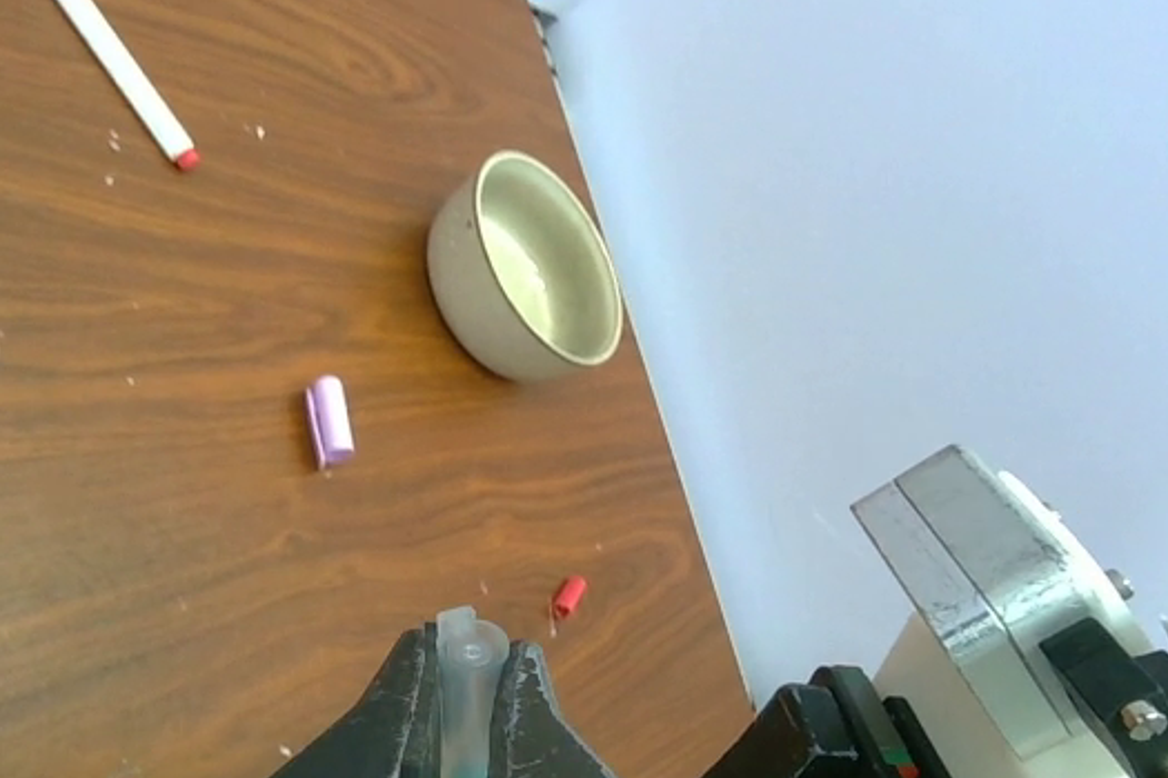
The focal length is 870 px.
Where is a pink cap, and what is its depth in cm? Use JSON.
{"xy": [325, 403], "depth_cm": 43.0}
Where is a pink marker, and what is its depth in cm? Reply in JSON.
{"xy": [174, 141], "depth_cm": 41.7}
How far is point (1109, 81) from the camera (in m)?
0.575
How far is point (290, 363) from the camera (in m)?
0.444
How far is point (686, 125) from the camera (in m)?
0.762
